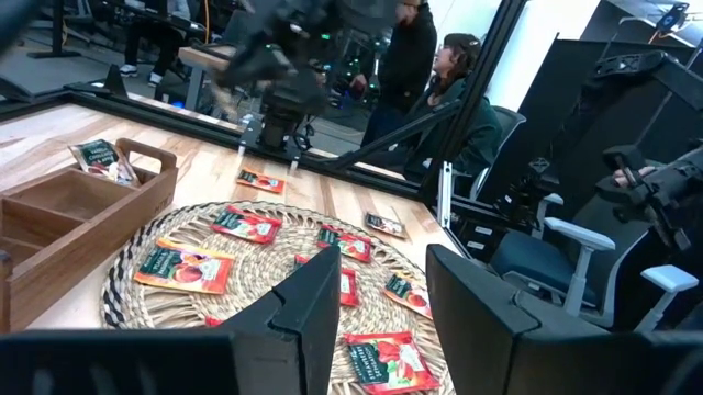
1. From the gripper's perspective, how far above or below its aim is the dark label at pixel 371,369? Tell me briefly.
That's 186 mm down, gripper frame.
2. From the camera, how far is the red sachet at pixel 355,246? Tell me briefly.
The red sachet at pixel 355,246 sits about 497 mm away.
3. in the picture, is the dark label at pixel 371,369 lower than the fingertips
Yes.
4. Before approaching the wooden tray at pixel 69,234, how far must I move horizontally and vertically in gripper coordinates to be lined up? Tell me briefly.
You'd move 229 mm left and 61 mm down.
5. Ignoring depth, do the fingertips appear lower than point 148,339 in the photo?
No.
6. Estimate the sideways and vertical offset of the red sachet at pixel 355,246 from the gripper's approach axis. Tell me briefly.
Shift 9 mm left and 174 mm down.
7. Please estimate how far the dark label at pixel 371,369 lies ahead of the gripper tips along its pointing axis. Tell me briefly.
142 mm.
